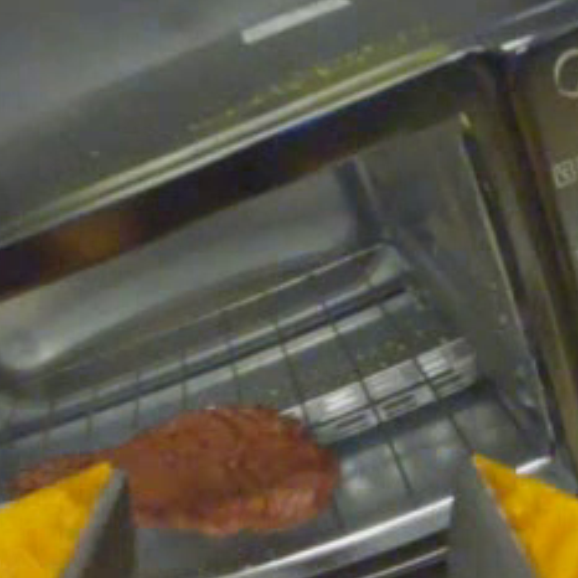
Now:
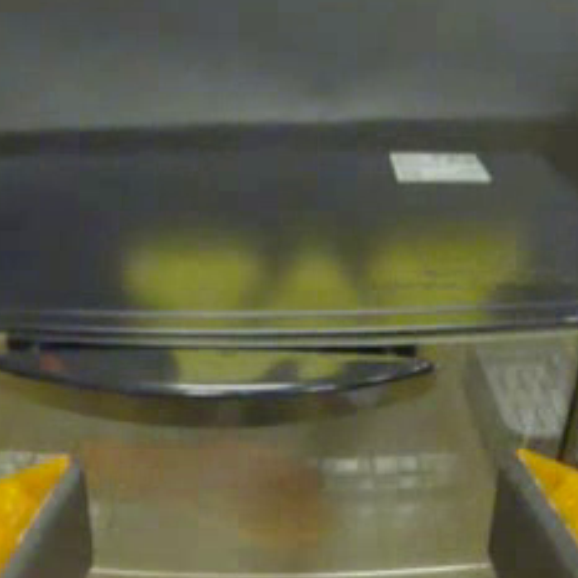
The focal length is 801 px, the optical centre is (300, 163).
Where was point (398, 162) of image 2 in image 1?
[248, 32]
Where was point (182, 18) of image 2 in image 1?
[7, 4]
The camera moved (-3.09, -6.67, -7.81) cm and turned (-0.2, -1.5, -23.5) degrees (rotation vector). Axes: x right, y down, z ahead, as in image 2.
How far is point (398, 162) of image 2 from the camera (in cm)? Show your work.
In image 1: (248, 32)
Lens distortion: too large to triangulate
Estimated depth ~ 43.0 cm
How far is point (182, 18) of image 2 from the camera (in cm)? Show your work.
In image 1: (7, 4)
Lens distortion: too large to triangulate
Estimated depth ~ 58.9 cm
